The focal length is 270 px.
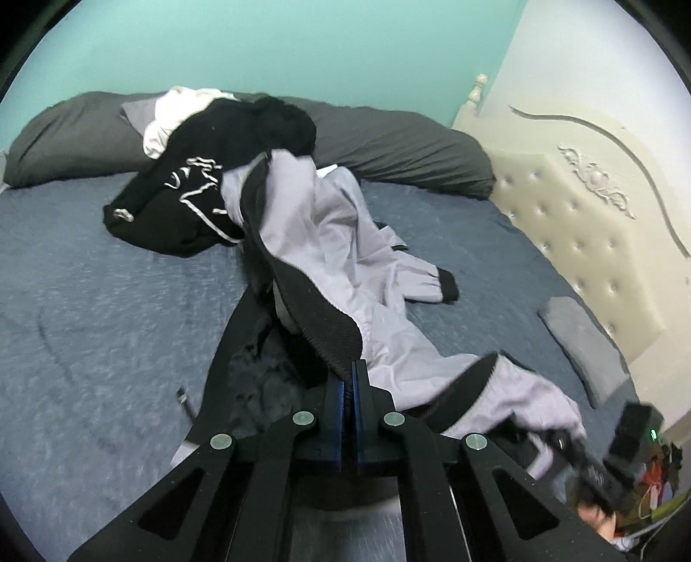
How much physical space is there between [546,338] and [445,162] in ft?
2.127

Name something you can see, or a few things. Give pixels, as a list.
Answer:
- pale grey zip-up jacket (328, 242)
- blue bed cover (108, 324)
- blue-grey bedspread (108, 302)

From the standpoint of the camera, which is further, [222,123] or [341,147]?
[341,147]

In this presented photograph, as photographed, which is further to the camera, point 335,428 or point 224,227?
point 224,227

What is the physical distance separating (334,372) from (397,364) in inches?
3.55

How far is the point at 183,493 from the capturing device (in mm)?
44

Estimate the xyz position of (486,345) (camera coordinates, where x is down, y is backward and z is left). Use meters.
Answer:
(0.095, -0.439, -0.257)

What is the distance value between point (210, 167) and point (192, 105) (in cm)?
23.8

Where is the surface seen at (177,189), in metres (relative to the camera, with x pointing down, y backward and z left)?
(-0.176, -0.355, 0.284)

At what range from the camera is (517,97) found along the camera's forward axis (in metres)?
0.724

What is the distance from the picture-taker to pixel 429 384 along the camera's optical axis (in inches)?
6.98

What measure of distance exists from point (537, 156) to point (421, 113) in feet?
1.803

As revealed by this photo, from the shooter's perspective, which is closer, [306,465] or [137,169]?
[306,465]

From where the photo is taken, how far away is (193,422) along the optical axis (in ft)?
0.711

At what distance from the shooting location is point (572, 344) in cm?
46.3

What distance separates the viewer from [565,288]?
67.1cm

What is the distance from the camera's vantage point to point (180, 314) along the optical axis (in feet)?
0.967

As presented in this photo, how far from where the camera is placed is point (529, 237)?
0.831 meters
